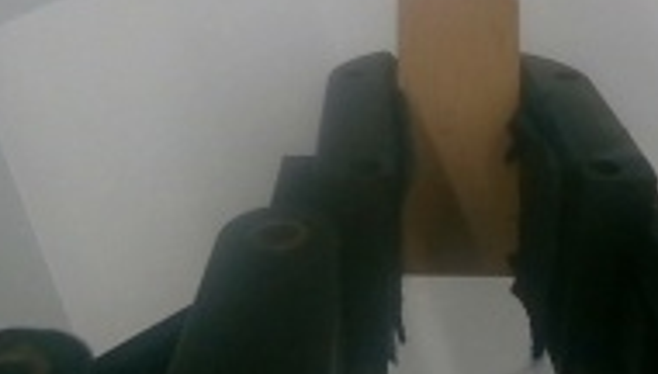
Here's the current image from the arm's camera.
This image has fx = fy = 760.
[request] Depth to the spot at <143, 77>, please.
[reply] 151 mm
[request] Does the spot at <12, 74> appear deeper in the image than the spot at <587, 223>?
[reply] yes
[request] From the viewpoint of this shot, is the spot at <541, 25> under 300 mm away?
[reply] yes
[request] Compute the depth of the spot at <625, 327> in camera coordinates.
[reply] 78 mm
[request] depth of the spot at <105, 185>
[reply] 149 mm
